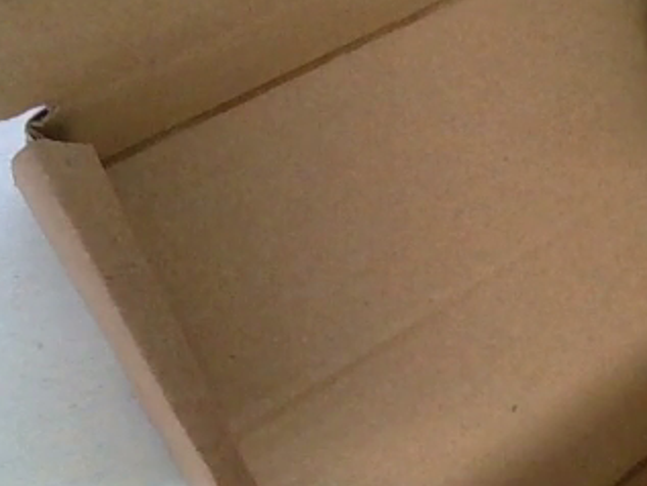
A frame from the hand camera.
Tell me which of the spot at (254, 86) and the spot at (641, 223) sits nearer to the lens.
the spot at (254, 86)

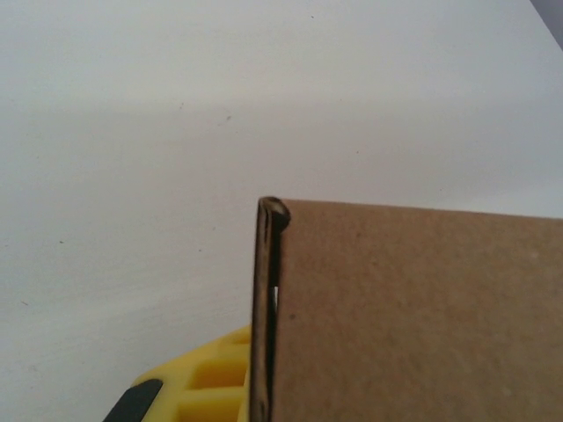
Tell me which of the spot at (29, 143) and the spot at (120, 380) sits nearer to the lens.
the spot at (120, 380)

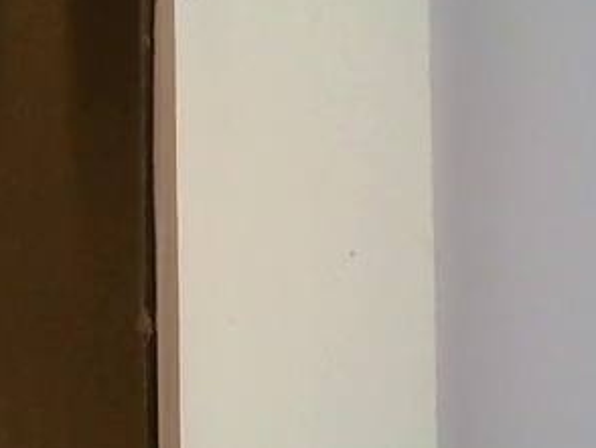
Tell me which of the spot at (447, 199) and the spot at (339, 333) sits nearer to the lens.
the spot at (339, 333)

